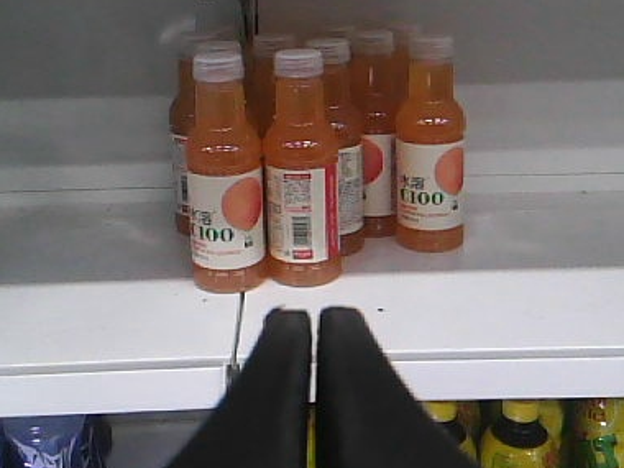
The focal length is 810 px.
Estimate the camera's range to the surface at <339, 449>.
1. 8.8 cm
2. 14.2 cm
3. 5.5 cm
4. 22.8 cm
1

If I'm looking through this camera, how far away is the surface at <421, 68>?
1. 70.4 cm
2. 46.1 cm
1

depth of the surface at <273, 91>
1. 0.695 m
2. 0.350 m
1

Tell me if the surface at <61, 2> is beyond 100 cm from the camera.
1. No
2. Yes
1

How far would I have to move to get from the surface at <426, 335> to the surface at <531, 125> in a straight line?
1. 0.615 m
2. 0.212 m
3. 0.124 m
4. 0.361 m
4

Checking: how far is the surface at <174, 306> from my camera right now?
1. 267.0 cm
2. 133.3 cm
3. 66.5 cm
3

